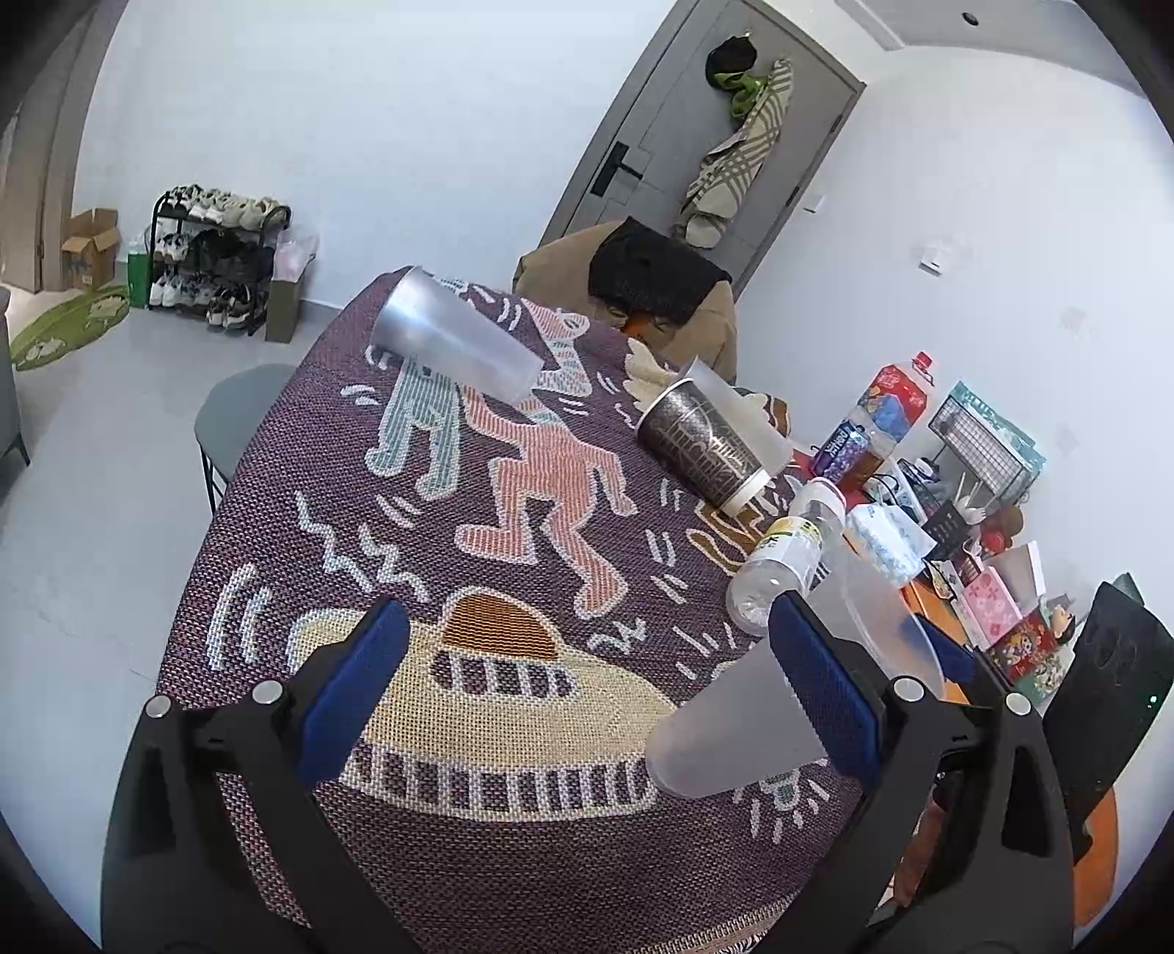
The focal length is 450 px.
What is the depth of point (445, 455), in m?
0.341
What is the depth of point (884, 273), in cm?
115.0
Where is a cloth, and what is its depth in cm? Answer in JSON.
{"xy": [715, 197], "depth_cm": 143.1}
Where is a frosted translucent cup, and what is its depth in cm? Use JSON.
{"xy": [422, 323], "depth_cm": 36.7}
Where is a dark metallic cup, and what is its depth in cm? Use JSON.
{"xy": [682, 428], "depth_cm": 44.6}
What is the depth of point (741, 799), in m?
0.223
